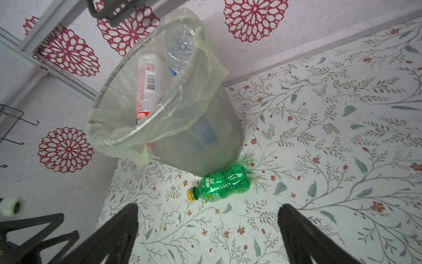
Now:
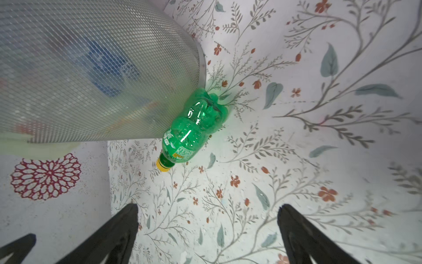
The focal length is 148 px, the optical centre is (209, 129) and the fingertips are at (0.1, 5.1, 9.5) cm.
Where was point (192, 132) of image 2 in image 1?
[226, 187]
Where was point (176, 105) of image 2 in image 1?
[219, 161]
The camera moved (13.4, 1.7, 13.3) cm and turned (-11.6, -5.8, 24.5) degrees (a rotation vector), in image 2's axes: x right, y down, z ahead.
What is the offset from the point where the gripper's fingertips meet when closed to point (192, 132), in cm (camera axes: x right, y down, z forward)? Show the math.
Match in image 1: (226, 187)
Lens distortion: small
Without the rotation = (226, 187) rotated by (11.6, 5.8, -24.5) degrees = (256, 142)
Parallax in x = 256 - 192 = 64 px
Pixels from centre = 256 - 209 = 47 px
Depth = (focal length · move right - pixels from centre · move ahead) / parallax = (148 · 13.4 - 47 · 13.3) / 64 = (1983.2 - 625.1) / 64 = 1358.1 / 64 = 21.2 cm
Right of the camera = (x - centre x) · depth / focal length = (192 - 209) · 21.2 / 148 = -2.4 cm
Down from the camera = (y - centre y) · depth / focal length = (132 - 129) · 21.2 / 148 = 0.4 cm
Offset = (right, down, depth) - fingertips = (-2.4, 0.4, 21.2) - (0.1, 5.1, 9.5) = (-2.5, -4.7, 11.7) cm
Between the fingers? no
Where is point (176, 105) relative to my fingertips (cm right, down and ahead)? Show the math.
Match in image 1: (219, 161)
Lens distortion: small
Without the rotation = (219, 161) rotated by (11.6, 5.8, -24.5) degrees = (240, 122)
Parallax in x = 240 - 176 = 64 px
Pixels from centre = 240 - 209 = 31 px
Depth = (focal length · move right - pixels from centre · move ahead) / parallax = (148 · 13.4 - 31 · 13.3) / 64 = (1983.2 - 412.3) / 64 = 1570.9 / 64 = 24.5 cm
Right of the camera ≈ -5.5 cm
Down from the camera ≈ -3.7 cm
Offset = (right, down, depth) - fingertips = (-5.5, -3.7, 24.5) - (0.1, 5.1, 9.5) = (-5.6, -8.8, 15.0) cm
Between the fingers? no
